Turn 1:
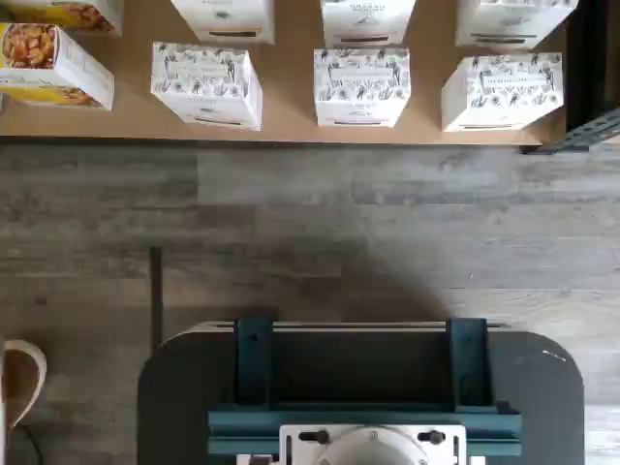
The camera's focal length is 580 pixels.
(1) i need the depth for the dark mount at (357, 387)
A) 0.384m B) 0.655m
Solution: B
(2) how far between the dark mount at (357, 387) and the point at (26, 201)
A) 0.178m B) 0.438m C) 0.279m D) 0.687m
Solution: D
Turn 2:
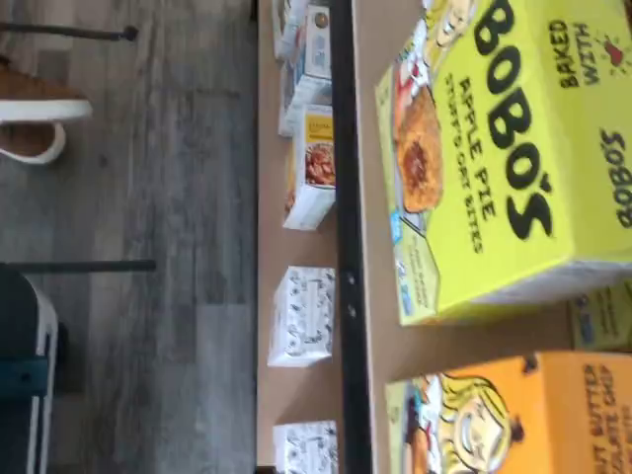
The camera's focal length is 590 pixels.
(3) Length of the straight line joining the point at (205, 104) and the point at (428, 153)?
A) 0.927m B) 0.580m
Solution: A
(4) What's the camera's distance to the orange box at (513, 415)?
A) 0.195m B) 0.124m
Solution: A
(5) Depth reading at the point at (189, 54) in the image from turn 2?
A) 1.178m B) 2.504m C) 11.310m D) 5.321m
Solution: A
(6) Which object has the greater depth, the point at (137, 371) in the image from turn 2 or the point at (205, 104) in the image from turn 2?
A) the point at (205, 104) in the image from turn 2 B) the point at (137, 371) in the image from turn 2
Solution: A
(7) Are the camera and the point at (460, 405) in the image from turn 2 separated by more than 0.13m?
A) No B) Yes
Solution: B
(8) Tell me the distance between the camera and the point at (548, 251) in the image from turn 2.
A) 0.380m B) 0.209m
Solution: B
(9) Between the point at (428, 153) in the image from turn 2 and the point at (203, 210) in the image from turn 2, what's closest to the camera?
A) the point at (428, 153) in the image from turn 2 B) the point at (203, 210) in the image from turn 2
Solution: A
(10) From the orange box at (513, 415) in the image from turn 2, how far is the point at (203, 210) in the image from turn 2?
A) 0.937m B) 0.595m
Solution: A
